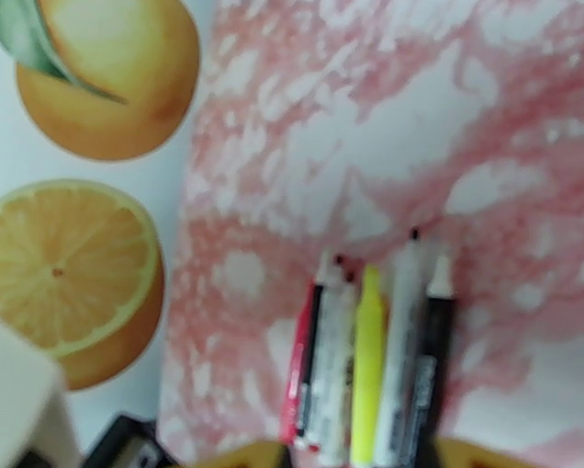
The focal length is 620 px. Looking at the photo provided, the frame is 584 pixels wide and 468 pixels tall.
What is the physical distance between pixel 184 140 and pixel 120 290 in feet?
0.724

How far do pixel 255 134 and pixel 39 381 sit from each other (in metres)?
0.487

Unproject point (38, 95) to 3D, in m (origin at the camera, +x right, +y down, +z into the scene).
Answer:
(-0.335, -0.171, 0.733)

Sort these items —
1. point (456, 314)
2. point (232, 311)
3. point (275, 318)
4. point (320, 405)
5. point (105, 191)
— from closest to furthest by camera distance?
1. point (456, 314)
2. point (320, 405)
3. point (275, 318)
4. point (232, 311)
5. point (105, 191)

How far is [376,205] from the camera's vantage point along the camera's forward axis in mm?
380

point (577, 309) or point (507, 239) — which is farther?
point (507, 239)

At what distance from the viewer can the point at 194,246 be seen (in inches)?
26.12

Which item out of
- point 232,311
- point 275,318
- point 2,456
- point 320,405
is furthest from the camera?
point 232,311

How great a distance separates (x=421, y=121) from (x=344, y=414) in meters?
0.180

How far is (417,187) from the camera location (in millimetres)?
346

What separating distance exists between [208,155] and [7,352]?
23.30 inches

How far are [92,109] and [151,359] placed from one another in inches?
13.35

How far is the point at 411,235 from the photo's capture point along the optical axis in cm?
33.5

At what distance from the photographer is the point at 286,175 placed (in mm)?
494

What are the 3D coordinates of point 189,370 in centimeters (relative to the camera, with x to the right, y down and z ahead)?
(-10.9, 14.5, 63.0)

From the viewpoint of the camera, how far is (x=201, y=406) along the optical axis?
1.932ft

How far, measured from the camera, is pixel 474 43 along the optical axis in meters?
0.317

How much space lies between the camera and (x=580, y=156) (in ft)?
0.808

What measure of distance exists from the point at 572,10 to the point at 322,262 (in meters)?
0.224

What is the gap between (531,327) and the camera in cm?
25.9

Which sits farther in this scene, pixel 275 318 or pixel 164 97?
pixel 164 97

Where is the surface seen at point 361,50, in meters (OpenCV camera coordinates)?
(0.048, -0.130, 0.420)

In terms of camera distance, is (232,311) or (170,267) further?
(170,267)
